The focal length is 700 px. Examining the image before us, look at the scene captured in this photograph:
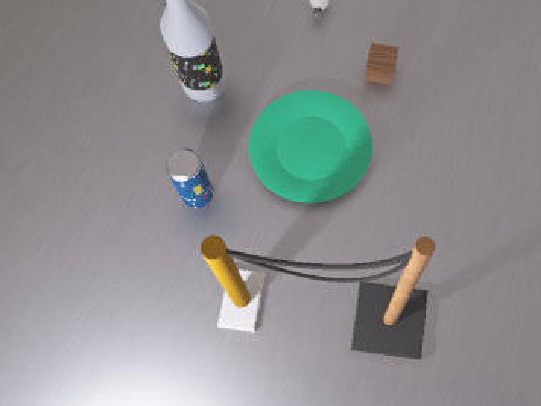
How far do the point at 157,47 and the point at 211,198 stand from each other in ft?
1.027

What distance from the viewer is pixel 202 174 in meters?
1.097

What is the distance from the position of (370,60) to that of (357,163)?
185mm

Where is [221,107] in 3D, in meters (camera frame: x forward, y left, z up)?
(1.251, 0.085, 0.169)

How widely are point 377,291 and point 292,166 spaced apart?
0.258 m

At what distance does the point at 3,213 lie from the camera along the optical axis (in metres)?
1.214

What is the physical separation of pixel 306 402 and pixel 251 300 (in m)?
0.175

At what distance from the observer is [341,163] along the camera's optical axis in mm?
1195

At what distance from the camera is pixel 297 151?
1209 mm

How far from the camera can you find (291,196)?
1170 mm

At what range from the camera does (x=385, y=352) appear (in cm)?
107.7

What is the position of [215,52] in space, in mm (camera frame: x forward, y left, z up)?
(1152, 88, 244)

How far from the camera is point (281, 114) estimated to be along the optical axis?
122.6 cm

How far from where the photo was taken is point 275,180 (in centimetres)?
118.5

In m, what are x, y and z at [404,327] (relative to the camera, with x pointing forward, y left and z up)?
(1.086, -0.209, -0.194)

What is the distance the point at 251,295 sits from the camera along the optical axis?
112.2 cm
